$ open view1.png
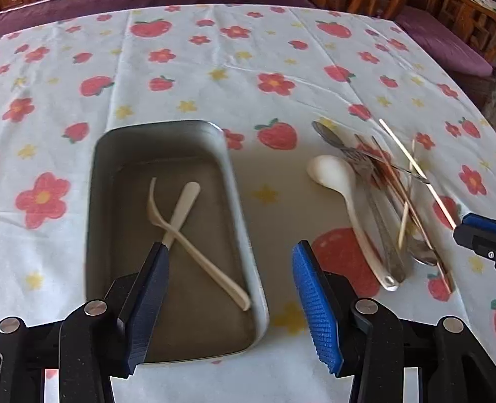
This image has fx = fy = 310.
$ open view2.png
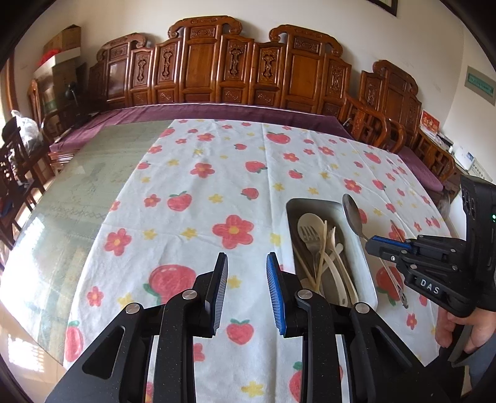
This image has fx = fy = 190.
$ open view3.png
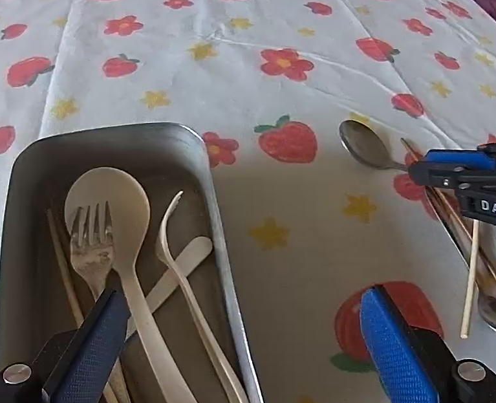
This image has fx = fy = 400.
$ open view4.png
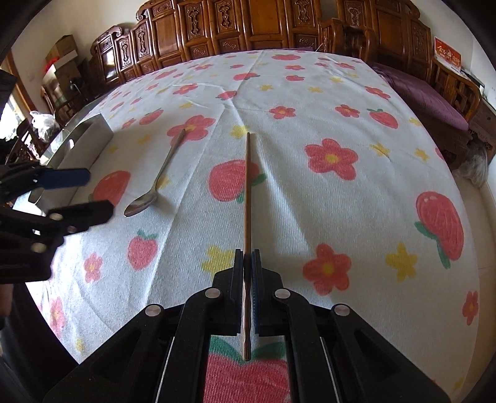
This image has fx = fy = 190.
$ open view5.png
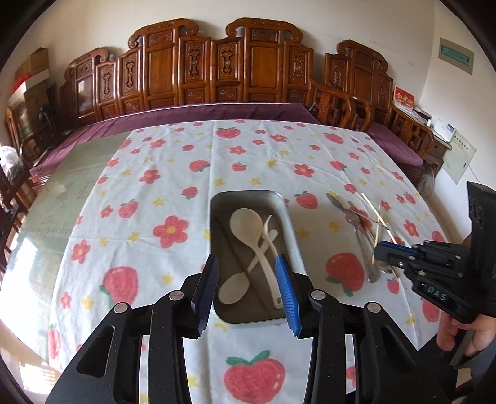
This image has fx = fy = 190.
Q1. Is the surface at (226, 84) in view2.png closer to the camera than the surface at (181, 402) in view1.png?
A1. No.

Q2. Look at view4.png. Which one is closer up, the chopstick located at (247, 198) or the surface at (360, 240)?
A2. The surface at (360, 240).

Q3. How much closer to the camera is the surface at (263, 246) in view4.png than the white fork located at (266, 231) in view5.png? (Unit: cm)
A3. 17.8 centimetres.

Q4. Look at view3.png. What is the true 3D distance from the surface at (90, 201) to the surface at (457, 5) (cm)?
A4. About 65.0 centimetres.

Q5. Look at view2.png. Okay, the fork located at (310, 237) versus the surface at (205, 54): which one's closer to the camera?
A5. The fork located at (310, 237).

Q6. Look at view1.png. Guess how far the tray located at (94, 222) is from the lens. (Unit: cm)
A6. About 22.3 centimetres.

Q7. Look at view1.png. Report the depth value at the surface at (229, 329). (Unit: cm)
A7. About 23.5 centimetres.

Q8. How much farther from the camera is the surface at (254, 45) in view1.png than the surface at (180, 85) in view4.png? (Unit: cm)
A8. 12.3 centimetres.

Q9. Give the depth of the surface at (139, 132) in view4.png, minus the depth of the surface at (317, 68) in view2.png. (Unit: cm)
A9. -70.8 centimetres.

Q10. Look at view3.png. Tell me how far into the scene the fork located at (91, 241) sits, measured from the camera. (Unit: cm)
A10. About 22.1 centimetres.

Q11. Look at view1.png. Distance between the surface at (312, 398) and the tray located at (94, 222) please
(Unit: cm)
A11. About 22.8 centimetres.

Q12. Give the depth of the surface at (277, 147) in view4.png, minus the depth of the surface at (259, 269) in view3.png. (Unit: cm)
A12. -6.8 centimetres.

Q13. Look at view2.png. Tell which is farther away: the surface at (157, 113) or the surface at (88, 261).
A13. The surface at (157, 113).

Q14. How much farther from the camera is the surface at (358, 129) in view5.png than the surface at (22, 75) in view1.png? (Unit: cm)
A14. 44.2 centimetres.

